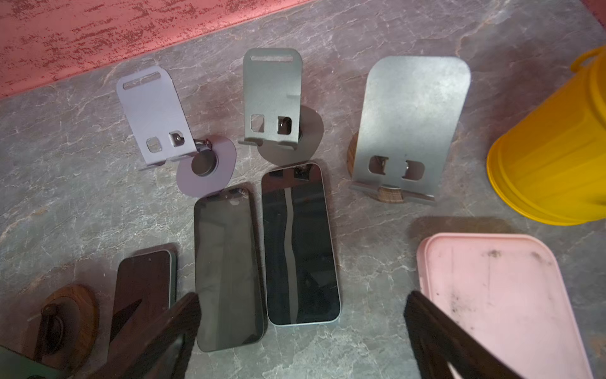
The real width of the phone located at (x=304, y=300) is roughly 6.9 cm.
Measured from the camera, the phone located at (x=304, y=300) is 19.9 cm away.
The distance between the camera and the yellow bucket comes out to 15.2 cm.
